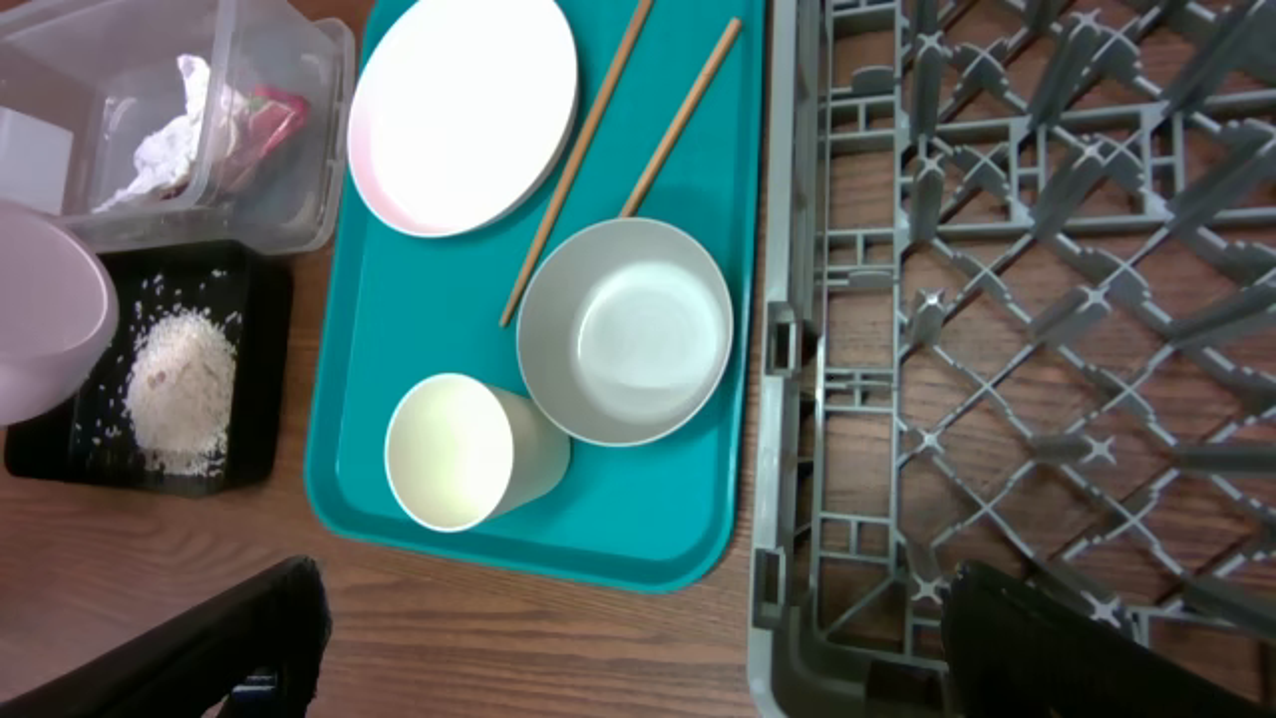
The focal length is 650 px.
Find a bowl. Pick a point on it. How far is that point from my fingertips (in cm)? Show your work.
Where the fingertips would meet: pixel (630, 594), depth ≈ 9.5 cm
Bowl: pixel (627, 322), depth ≈ 37.8 cm
Forward = object depth - fingertip depth = 37.8 - 9.5 = 28.3 cm
Right of the fingertips ≈ -0.3 cm
Down from the fingertips ≈ -5.5 cm
Straight-line distance = sqrt(forward^2 + right^2 + down^2) = sqrt(28.3^2 + (-0.3)^2 + (-5.5)^2) = 28.8 cm
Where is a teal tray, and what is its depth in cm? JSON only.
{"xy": [627, 529], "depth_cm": 36.8}
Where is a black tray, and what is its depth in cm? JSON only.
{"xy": [54, 451], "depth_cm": 56.5}
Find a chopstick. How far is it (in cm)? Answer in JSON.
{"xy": [605, 90], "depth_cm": 40.4}
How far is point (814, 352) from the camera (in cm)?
33.1
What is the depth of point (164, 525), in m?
0.517
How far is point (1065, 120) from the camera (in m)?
0.301
